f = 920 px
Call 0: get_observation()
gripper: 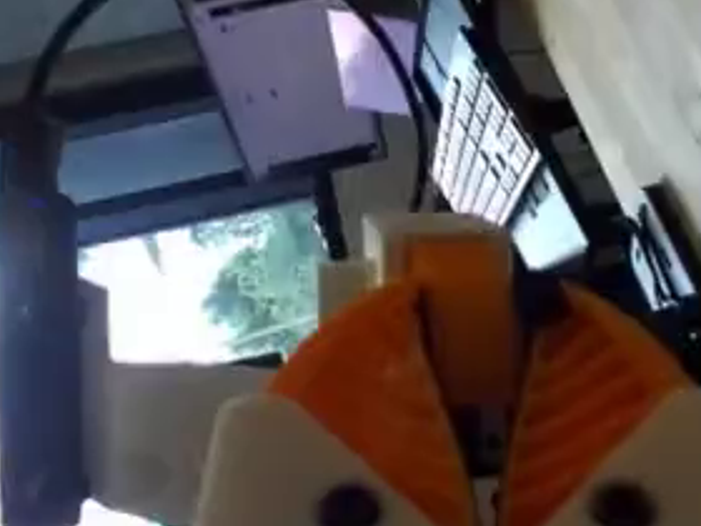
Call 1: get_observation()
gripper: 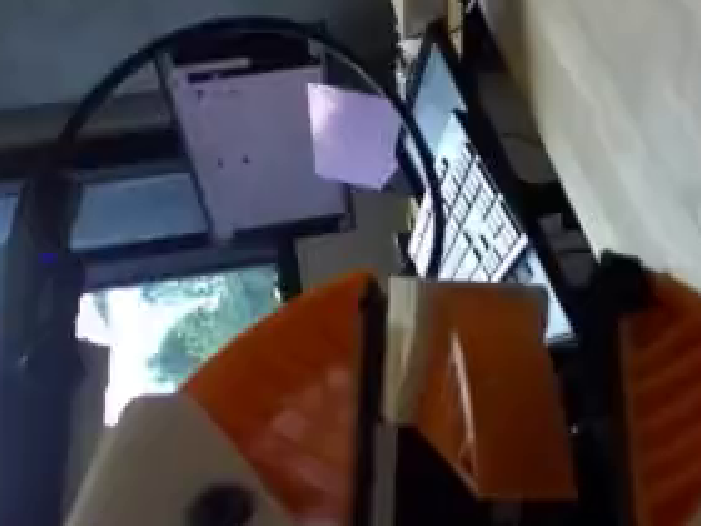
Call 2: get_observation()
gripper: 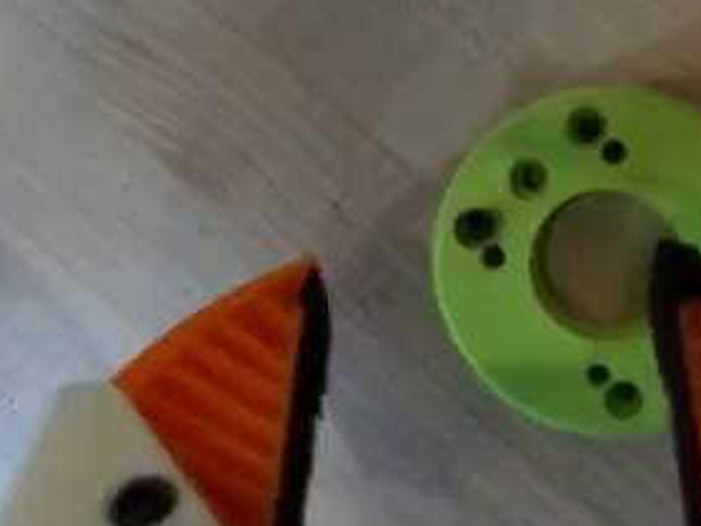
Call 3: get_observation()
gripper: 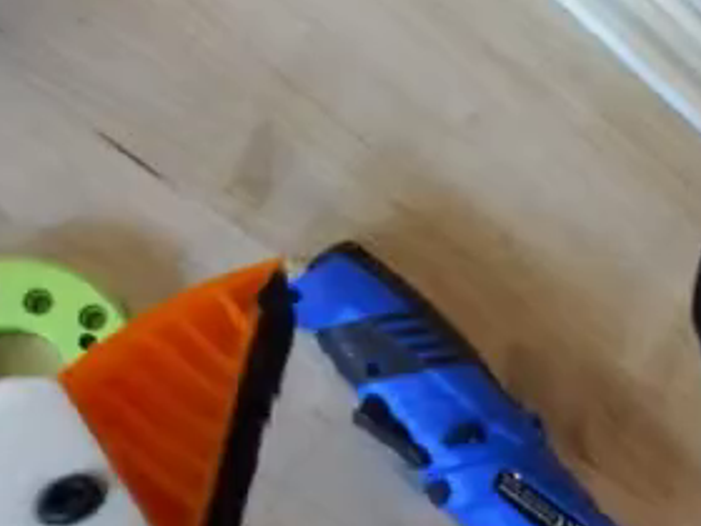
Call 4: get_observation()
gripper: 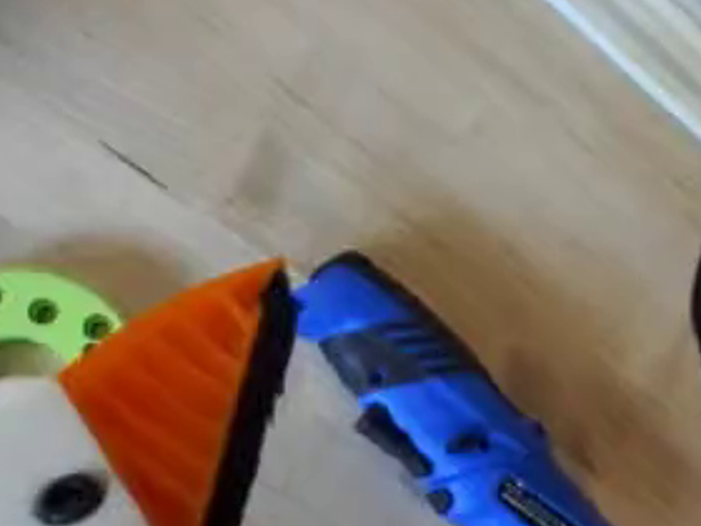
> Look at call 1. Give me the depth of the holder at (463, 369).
About 0.19 m
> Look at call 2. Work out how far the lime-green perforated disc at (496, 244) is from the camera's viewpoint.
About 0.24 m
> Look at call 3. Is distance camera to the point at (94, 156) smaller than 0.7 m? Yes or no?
Yes
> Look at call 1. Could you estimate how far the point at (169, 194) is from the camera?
About 4.38 m
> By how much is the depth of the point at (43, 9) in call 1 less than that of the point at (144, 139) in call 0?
0.70 m
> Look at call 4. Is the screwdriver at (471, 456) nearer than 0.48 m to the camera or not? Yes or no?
Yes
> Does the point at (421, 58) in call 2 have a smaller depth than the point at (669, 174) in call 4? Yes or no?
Yes
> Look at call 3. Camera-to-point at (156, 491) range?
About 0.13 m
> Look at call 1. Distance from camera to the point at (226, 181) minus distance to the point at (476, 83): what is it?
About 2.39 m
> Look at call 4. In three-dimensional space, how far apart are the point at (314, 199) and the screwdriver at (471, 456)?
About 0.14 m
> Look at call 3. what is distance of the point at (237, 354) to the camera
About 0.16 m
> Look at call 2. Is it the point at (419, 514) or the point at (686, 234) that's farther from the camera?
The point at (419, 514)
